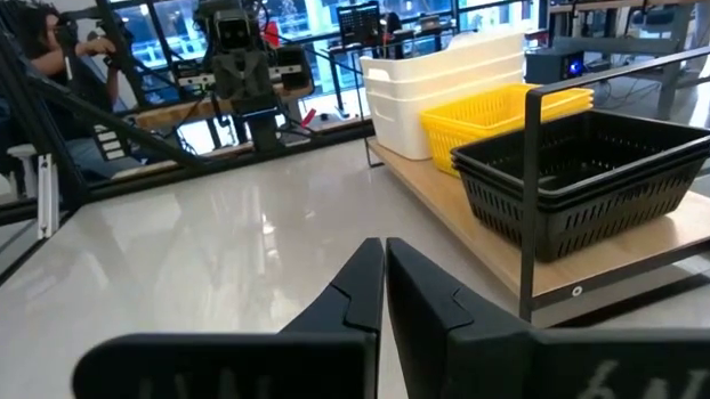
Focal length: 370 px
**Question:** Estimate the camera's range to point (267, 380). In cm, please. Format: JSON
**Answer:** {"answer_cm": 3.5}

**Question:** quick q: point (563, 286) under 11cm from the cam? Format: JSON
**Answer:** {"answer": false}

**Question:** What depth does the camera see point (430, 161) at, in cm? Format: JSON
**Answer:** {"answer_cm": 45.0}

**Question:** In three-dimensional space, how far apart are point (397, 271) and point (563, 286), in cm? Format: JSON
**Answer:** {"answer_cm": 21.0}

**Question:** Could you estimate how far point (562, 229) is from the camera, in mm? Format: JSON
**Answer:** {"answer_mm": 252}

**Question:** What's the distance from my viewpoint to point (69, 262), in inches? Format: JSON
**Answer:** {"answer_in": 18.4}

